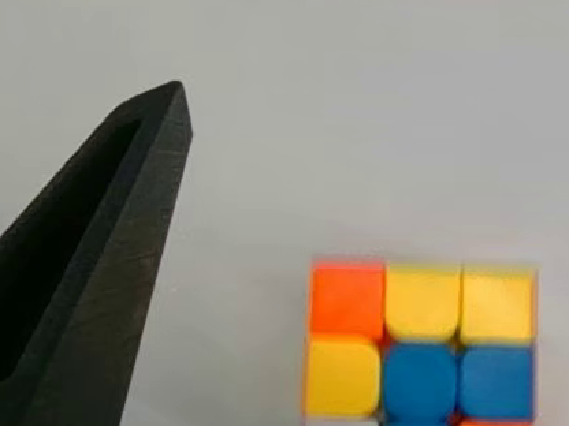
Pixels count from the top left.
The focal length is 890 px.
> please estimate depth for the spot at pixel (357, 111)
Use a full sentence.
The distance from the camera to the spot at pixel (357, 111) is 329 millimeters.
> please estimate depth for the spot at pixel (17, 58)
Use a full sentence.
The distance from the camera to the spot at pixel (17, 58) is 346 millimeters.
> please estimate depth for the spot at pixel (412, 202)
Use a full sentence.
The distance from the camera to the spot at pixel (412, 202) is 316 millimeters.
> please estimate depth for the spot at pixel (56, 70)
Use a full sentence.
The distance from the camera to the spot at pixel (56, 70) is 344 millimeters.
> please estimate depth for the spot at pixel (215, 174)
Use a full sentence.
The distance from the camera to the spot at pixel (215, 174) is 326 millimeters.
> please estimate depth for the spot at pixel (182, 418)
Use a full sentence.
The distance from the camera to the spot at pixel (182, 418) is 300 millimeters.
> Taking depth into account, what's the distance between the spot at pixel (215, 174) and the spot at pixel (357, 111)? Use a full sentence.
A straight line from the spot at pixel (215, 174) to the spot at pixel (357, 111) would be 57 millimeters long.
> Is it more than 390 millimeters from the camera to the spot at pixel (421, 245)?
no
